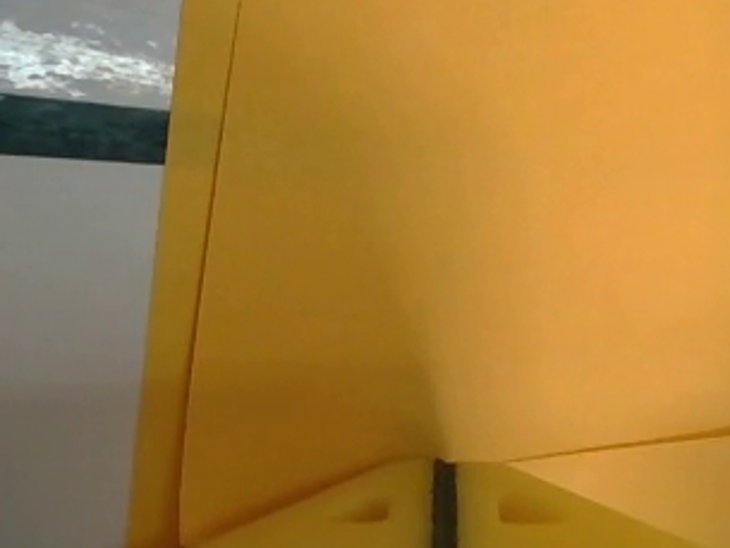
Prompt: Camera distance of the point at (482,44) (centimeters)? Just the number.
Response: 8.5

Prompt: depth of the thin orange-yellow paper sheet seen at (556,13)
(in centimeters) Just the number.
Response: 9.0

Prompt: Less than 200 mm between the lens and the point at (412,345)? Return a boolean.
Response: true

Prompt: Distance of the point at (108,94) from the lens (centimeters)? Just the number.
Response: 6.6

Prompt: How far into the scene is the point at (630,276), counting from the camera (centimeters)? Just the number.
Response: 11.0

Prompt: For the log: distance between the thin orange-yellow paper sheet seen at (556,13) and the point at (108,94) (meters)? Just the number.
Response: 0.046

